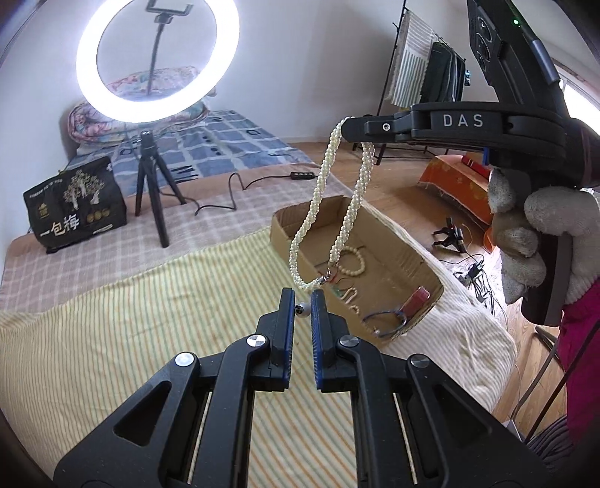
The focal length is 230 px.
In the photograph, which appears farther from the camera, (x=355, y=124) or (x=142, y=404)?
(x=355, y=124)

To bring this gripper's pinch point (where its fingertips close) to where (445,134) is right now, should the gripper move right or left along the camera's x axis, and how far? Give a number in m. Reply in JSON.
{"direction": "right", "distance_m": 0.063}

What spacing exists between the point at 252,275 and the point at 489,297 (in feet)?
3.675

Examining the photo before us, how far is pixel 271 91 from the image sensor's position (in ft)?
4.837

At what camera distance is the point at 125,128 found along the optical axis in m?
0.728

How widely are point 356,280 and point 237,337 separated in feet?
0.667

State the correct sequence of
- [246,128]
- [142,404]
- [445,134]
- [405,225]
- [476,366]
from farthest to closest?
[405,225]
[246,128]
[476,366]
[445,134]
[142,404]

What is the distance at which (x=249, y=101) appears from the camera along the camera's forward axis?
1449 millimetres

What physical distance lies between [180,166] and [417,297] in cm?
70.4

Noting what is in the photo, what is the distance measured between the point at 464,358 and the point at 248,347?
1.236 feet

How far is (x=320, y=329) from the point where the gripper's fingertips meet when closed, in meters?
0.045

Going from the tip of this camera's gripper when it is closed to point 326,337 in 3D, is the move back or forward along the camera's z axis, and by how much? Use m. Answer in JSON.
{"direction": "back", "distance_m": 0.049}

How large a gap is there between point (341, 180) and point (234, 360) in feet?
4.787

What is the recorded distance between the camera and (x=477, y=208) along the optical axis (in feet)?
4.101

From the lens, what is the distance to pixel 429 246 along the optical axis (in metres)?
1.047

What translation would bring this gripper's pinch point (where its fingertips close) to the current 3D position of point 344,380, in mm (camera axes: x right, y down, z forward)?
(14, 12, -67)

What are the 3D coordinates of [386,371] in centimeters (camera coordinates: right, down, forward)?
(2.8, 4.4, 6.3)

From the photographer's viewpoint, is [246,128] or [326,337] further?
[246,128]

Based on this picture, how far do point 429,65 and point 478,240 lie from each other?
1659 millimetres

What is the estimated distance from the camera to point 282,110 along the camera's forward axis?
163.3cm

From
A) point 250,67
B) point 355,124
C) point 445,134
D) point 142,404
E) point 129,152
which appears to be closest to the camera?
point 142,404

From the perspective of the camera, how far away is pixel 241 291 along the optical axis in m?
0.318

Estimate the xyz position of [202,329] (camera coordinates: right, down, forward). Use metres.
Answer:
(-0.126, 0.119, 0.260)

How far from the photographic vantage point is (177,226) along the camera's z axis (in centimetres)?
39.9

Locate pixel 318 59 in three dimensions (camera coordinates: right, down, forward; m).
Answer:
(0.142, -1.414, 1.443)

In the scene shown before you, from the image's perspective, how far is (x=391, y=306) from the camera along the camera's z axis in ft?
1.079
